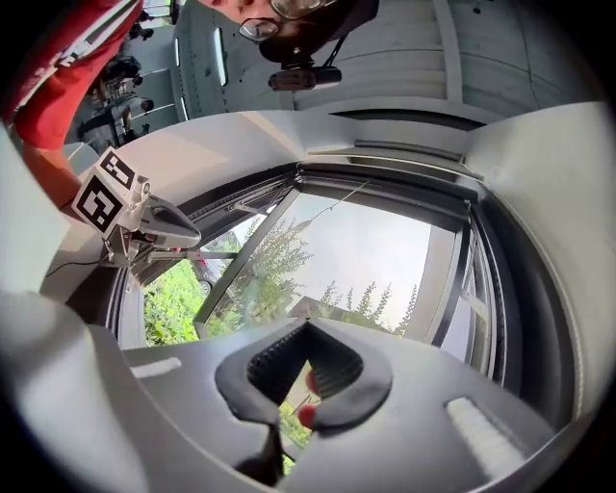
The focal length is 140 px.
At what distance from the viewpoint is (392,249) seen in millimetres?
390

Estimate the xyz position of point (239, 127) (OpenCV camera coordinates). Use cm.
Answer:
(-23.1, -40.6, 38.9)

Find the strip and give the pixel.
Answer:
(404, 159)

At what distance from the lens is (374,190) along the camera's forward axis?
0.445 m

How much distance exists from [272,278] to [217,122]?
0.549m

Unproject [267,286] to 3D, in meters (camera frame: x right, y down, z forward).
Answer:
(-0.138, 0.138, 0.487)

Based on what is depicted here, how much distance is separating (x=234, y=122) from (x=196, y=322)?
0.774 metres

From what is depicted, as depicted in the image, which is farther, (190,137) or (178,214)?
(190,137)

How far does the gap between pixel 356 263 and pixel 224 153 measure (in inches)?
21.74

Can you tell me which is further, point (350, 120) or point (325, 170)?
point (350, 120)

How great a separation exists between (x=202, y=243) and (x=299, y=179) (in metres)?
0.488

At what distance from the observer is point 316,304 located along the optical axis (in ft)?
1.305

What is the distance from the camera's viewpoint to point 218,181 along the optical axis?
42.7cm

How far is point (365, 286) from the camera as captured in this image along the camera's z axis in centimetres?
37.3

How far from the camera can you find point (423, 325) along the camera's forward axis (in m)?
0.265

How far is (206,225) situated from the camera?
43.7cm

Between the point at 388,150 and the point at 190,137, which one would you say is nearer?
the point at 190,137

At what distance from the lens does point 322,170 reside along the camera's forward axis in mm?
561
